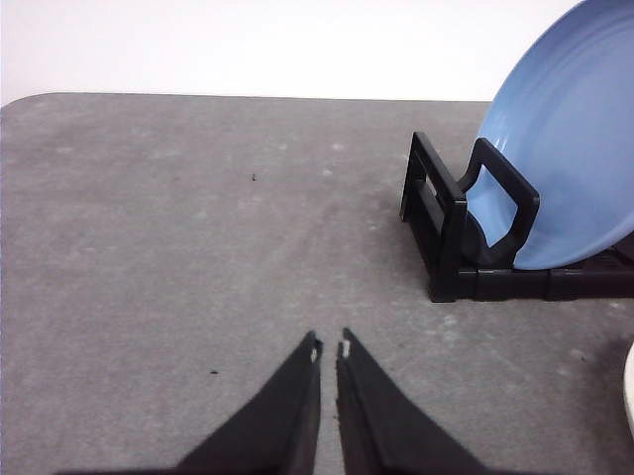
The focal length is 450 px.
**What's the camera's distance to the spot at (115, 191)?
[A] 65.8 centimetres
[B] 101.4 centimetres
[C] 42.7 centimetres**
[C] 42.7 centimetres

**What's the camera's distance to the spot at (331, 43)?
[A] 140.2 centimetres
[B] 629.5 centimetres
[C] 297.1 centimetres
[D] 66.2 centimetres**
[D] 66.2 centimetres

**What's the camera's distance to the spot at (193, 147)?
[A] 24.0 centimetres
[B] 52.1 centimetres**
[B] 52.1 centimetres

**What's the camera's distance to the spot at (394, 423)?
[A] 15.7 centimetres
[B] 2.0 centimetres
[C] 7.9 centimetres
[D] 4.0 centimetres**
[C] 7.9 centimetres

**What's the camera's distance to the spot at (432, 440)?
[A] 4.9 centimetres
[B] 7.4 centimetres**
[B] 7.4 centimetres

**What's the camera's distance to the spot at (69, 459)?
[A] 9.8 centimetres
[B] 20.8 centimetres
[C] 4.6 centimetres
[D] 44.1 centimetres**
[B] 20.8 centimetres

